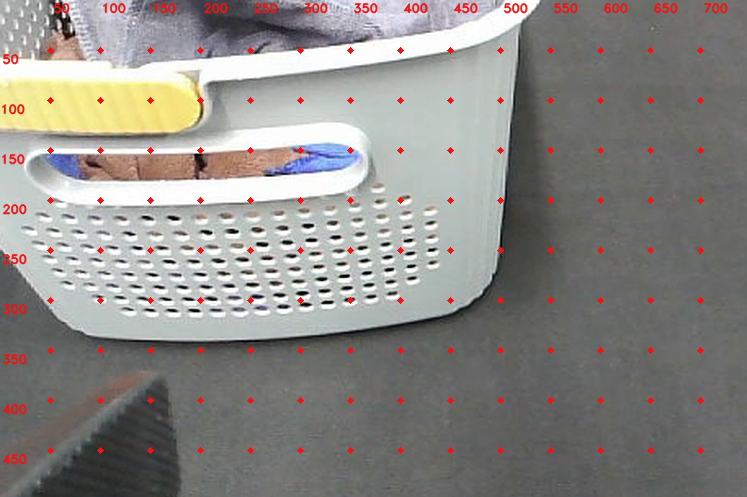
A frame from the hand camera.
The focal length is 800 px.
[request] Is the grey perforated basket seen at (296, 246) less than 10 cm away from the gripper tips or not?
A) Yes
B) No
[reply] B
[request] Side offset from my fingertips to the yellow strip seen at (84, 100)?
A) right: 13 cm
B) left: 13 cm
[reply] B
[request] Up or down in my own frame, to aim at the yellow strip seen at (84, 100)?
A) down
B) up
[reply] B
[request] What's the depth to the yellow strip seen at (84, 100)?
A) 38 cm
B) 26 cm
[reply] B
